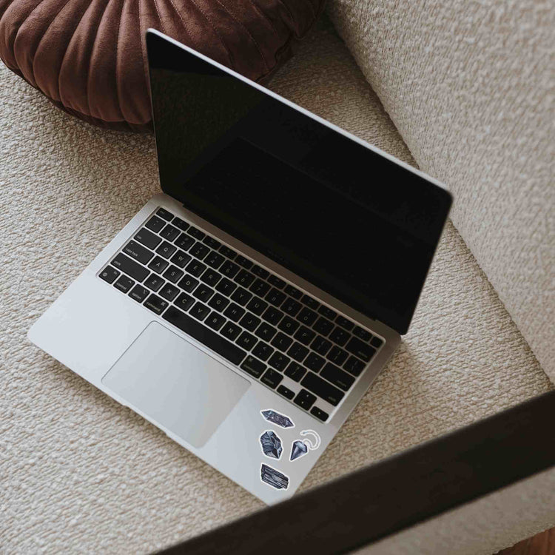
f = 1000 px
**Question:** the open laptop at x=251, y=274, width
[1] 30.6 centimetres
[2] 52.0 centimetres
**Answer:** 1

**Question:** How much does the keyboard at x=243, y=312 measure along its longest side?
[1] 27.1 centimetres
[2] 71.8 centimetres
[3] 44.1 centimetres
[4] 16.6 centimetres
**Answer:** 1

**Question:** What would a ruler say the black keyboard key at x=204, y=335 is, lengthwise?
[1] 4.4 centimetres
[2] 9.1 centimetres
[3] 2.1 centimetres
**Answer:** 2

